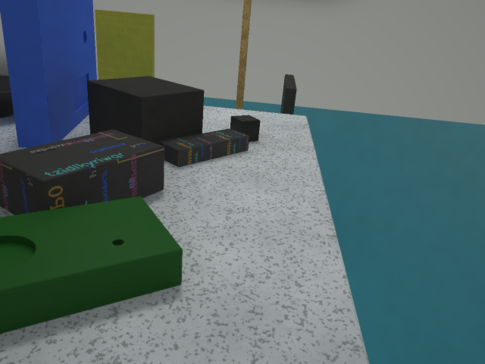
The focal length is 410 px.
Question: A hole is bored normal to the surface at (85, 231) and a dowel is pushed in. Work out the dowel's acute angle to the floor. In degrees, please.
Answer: 90°

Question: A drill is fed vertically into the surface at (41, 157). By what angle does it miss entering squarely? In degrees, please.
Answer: 0°

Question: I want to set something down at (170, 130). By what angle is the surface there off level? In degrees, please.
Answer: 90°

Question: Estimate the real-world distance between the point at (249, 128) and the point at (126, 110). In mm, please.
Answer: 165 mm

